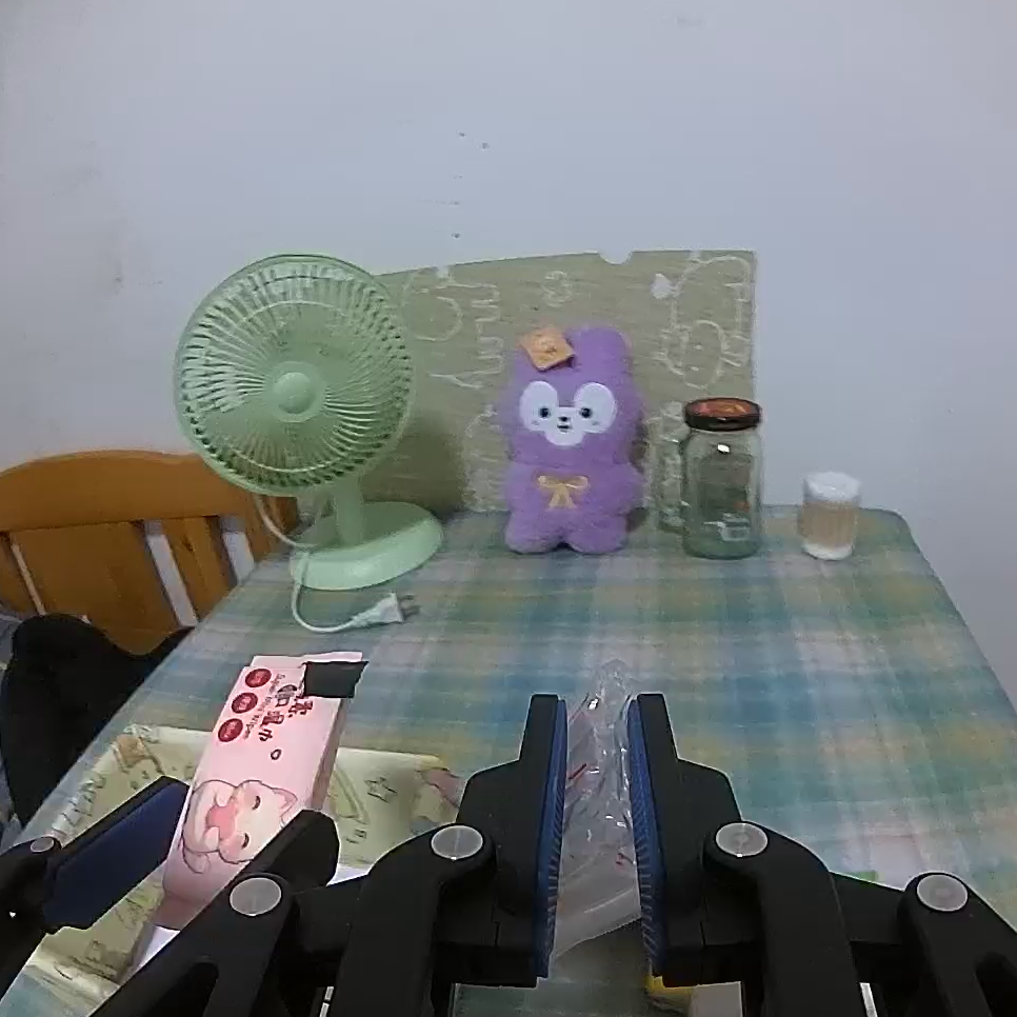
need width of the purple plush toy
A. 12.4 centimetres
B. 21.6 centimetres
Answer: A
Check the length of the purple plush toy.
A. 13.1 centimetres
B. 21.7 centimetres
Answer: B
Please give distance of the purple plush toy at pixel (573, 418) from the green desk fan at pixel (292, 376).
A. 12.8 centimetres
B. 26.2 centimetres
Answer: B
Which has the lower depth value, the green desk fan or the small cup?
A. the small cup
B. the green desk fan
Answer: B
